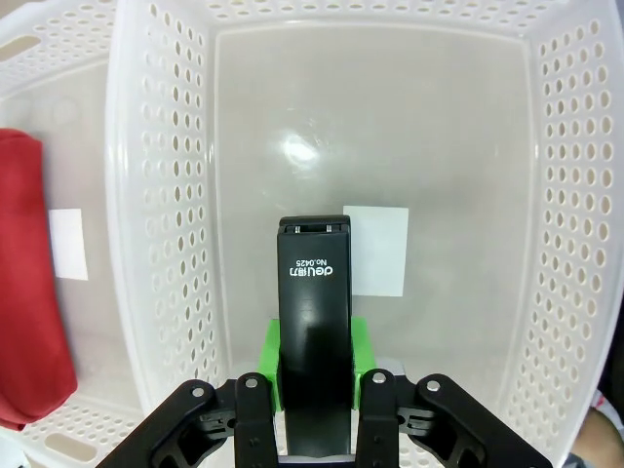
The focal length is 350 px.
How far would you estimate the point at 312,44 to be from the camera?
17.3 cm

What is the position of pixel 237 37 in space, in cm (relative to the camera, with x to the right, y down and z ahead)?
(-4.3, -11.6, 17.6)

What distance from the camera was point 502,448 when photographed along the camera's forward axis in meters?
0.068

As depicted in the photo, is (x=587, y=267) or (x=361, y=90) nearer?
(x=587, y=267)

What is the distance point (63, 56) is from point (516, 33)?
0.276 metres

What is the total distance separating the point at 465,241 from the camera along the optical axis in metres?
0.186

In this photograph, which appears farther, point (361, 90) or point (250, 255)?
point (250, 255)

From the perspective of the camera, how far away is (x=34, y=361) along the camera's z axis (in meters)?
0.187

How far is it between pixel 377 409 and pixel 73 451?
0.784 ft

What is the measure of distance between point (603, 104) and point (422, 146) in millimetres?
99

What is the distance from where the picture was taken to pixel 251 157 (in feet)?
0.621

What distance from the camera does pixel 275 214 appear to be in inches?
7.64

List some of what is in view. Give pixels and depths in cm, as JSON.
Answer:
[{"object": "black stapler", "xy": [315, 323], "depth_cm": 12.5}, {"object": "pouch", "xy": [28, 292], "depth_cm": 18.8}]

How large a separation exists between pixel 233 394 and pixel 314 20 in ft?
0.600

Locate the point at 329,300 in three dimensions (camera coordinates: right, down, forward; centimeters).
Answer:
(0.6, 2.1, 12.5)

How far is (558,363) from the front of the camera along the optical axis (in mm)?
147

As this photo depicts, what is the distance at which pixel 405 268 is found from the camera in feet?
0.631

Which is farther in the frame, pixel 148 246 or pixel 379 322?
pixel 379 322
